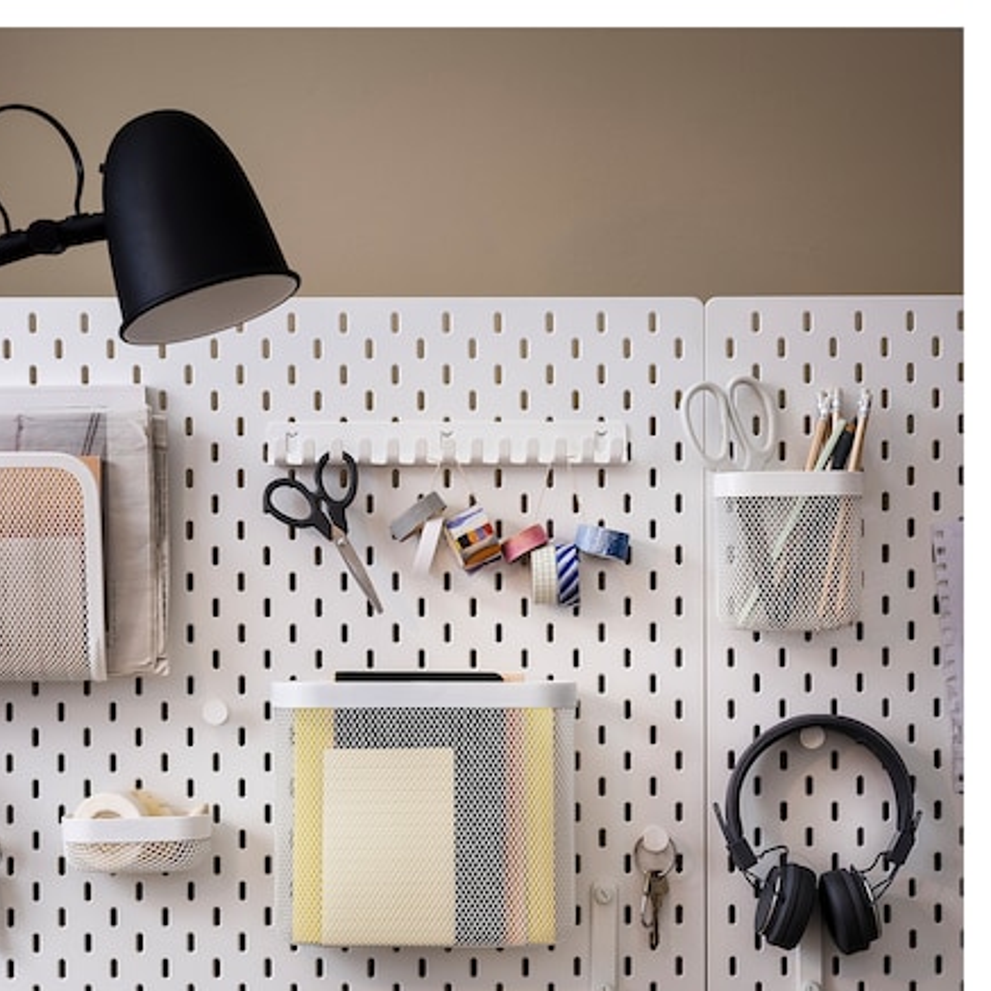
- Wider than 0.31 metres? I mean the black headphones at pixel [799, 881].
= No.
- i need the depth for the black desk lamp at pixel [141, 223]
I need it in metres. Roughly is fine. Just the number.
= 1.6
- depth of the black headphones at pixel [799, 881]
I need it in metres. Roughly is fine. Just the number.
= 1.8
